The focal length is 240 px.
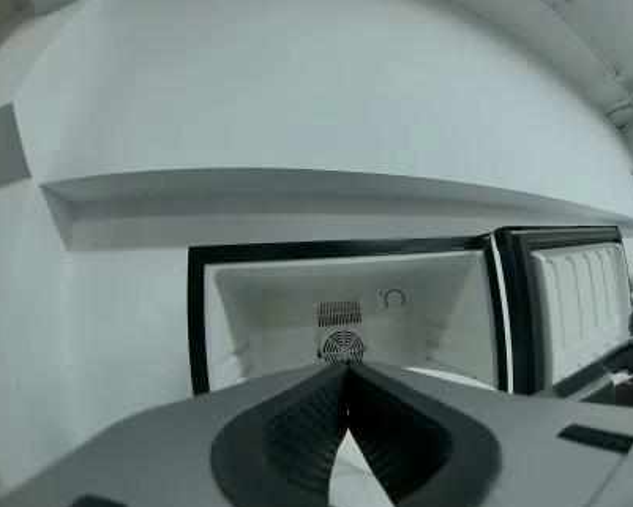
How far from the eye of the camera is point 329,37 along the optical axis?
0.655 metres

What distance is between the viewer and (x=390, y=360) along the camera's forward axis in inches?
17.64

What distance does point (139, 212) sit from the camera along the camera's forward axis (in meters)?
0.591

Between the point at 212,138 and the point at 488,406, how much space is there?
631 mm

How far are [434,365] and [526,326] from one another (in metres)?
0.219

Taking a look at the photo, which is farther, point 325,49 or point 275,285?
point 325,49

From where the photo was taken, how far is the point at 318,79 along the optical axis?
0.596 metres

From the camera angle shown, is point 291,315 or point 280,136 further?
point 280,136

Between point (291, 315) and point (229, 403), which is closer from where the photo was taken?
point (229, 403)

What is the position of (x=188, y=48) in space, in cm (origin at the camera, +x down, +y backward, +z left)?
(-61.8, -55.0, 40.5)

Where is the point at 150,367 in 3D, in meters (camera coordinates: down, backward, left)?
(0.286, -0.516, 0.424)

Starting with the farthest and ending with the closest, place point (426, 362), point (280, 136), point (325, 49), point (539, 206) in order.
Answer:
point (539, 206) > point (325, 49) > point (280, 136) > point (426, 362)

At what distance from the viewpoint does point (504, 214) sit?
82.7cm

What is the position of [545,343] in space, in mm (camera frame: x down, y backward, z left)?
(121, -218, -293)

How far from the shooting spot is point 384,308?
472 millimetres

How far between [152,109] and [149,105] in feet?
0.076

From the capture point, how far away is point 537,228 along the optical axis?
10.06 inches

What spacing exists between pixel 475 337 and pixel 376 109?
629 mm

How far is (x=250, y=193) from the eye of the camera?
25.33 inches

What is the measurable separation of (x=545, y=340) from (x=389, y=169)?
0.500 m

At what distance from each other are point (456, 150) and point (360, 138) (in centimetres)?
33.1

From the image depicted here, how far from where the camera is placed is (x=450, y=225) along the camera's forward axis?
761 millimetres

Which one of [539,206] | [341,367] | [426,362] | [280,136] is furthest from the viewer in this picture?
[539,206]
